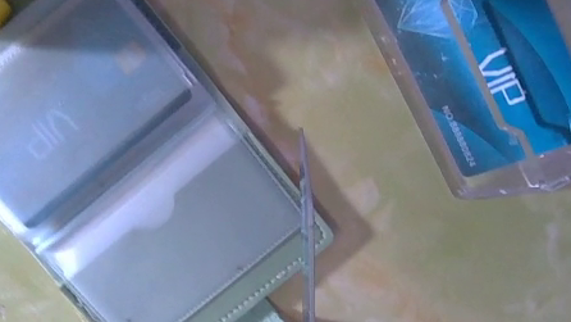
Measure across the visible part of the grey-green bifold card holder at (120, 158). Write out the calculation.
True size ≈ 15.1 cm
Edges: (1, 29), (242, 316)
Apparent size = √((242 − 1)² + (316 − 29)²) = 375 px
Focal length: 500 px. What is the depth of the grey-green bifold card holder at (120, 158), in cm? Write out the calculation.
Depth = focal length × true size / apparent size = 500 × 15.1 / 375 = 20.1 cm
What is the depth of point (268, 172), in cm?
20.9
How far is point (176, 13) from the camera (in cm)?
20.4
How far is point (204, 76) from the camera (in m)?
0.20
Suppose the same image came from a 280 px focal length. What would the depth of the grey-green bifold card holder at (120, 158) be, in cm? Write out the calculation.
Depth = focal length × true size / apparent size = 280 × 15.1 / 375 = 11.3 cm
